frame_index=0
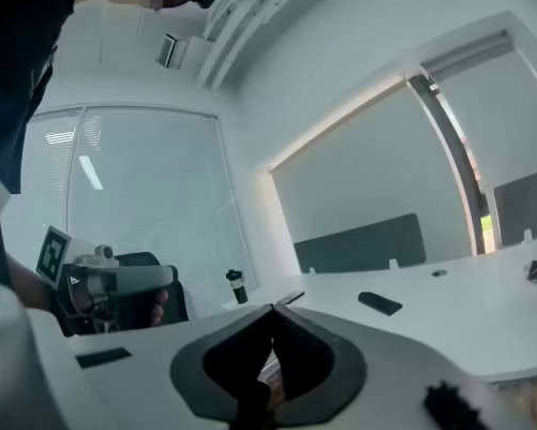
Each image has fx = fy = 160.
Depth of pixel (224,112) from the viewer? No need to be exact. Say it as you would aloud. one hundred fifty-one centimetres
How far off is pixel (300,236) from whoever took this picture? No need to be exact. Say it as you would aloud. one hundred thirty-one centimetres
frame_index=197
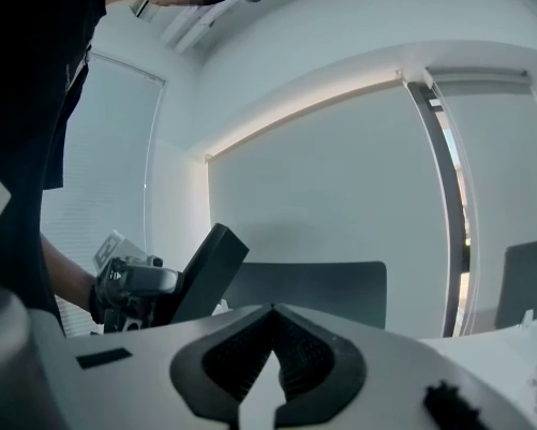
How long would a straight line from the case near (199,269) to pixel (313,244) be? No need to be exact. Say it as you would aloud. fifty-nine centimetres
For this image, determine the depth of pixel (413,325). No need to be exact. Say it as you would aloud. forty-two centimetres
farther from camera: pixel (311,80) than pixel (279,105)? no
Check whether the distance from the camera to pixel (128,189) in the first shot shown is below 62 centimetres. no
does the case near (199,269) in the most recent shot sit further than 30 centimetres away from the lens no
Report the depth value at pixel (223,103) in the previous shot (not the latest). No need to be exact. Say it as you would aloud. one hundred fifty-four centimetres
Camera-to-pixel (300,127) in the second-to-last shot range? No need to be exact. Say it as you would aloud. one hundred six centimetres
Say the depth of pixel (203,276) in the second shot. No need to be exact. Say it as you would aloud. sixteen centimetres
